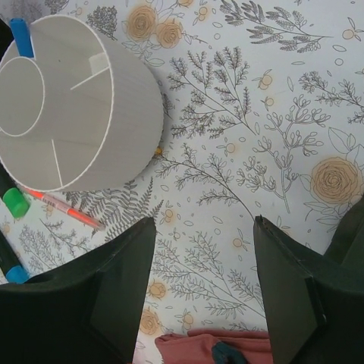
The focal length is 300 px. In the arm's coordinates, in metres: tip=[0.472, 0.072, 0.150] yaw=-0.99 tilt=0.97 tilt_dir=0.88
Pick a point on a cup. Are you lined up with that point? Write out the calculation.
Cup: at (70, 99)
Where the gripper would land, going straight down: (263, 211)
Gap right in the picture: about -0.131 m
Gap up in the picture: about 0.090 m
Picture right, in the arm's axes = (cos(yaw), sin(yaw)) = (cos(-0.99), sin(-0.99)) = (0.549, -0.836)
Picture up, in the arm's axes = (-sin(yaw), cos(yaw)) = (0.836, 0.549)
Move = gap right * picture right + gap up * picture up = -0.131 * (0.549, -0.836) + 0.090 * (0.836, 0.549) = (0.003, 0.159) m
New position = tip + move = (0.472, 0.072) + (0.003, 0.159) = (0.475, 0.231) m
Distance to move = sqrt(0.003^2 + 0.159^2) = 0.159 m
Lined up (within 0.02 m)? 0.159 >= 0.02, so no
